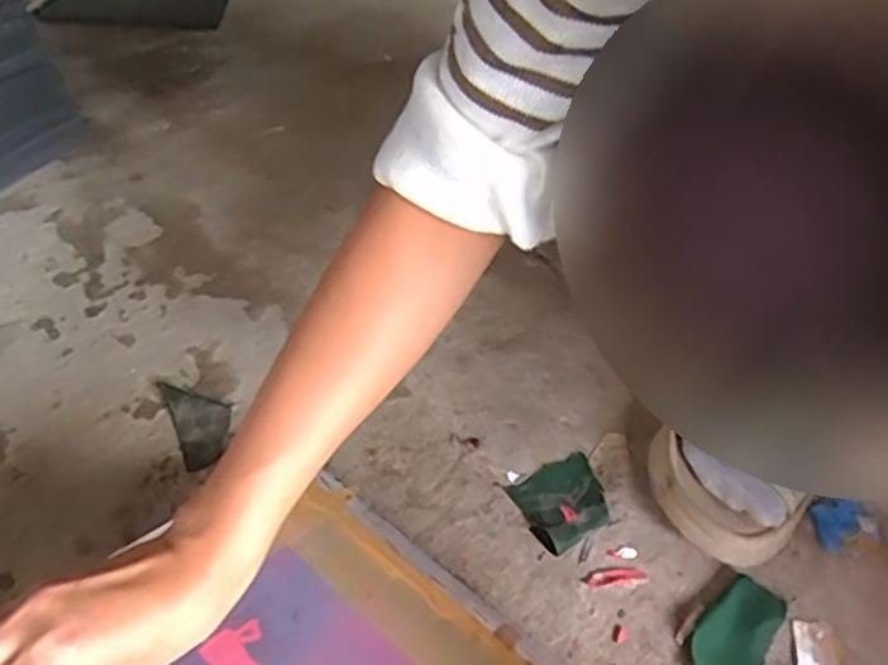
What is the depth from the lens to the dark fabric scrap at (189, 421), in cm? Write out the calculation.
Edge pixels: (162, 381), (195, 472)
True size across the view ≈ 7.3 cm
Size in pixels = sqrt((195 - 162)^2 + (472 - 381)^2) = 97 px
Focal length ≈ 760 px
Depth = focal length * true size / size in pixels = 760 * 7.3 / 97 = 57.2 cm
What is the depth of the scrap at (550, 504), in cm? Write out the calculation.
Edge pixels: (541, 466), (587, 535)
True size across the view ≈ 5.8 cm
Size in pixels = sqrt((587 - 541)^2 + (535 - 466)^2) = 83 px
Depth = focal length * true size / size in pixels = 760 * 5.8 / 83 = 53.1 cm
